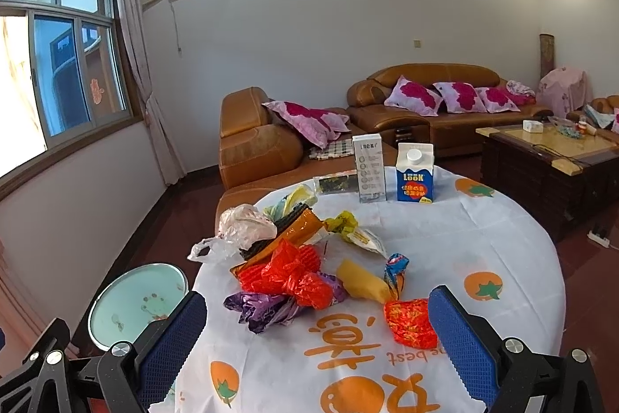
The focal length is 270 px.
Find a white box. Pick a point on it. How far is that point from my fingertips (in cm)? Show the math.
Where the fingertips would meet: pixel (316, 289), depth ≈ 12.9 cm
White box: pixel (368, 146), depth ≈ 48.6 cm
Ahead = object depth - fingertip depth = 48.6 - 12.9 = 35.7 cm
Right of the fingertips ≈ 9.8 cm
Down from the fingertips ≈ -16.1 cm
Straight-line distance = √(ahead² + right² + down²) = √(35.7² + 9.8² + (-16.1)²) = 40.4 cm
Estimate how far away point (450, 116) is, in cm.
209.0
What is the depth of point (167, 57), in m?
2.14
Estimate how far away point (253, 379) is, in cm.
23.7
